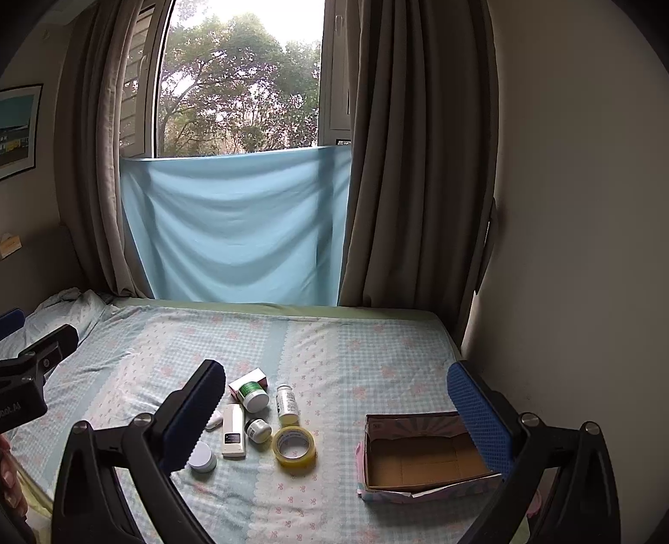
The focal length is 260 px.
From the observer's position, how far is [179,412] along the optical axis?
7.0cm

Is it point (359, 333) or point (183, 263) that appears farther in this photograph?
point (183, 263)

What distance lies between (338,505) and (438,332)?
684 mm

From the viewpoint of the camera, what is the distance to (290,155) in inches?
40.85

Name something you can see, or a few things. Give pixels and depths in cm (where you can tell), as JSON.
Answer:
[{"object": "yellow tape roll", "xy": [293, 444], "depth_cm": 51.8}, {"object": "round pale lid", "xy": [203, 458], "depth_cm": 42.3}, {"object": "green-lidded jar", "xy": [252, 395], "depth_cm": 57.8}, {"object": "white bottle", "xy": [287, 401], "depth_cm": 59.3}, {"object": "open cardboard box", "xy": [424, 460], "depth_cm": 45.9}, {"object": "wall", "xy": [569, 252]}]

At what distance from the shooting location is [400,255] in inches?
40.02

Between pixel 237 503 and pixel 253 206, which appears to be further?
pixel 253 206

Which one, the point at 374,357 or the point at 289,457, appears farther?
the point at 374,357

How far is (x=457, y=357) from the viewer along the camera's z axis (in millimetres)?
787

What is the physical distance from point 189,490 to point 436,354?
2.682ft

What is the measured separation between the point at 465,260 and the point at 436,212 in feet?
0.721

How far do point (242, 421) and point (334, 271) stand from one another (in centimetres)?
82.8

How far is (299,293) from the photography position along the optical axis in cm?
129.4

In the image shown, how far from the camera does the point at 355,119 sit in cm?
81.4

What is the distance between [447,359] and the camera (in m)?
0.772

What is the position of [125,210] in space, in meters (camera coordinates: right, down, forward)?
(-1.097, -0.348, 1.037)

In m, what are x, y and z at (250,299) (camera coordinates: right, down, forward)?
(-0.429, 0.138, 1.300)

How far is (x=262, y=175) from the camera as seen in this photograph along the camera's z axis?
1.067 m
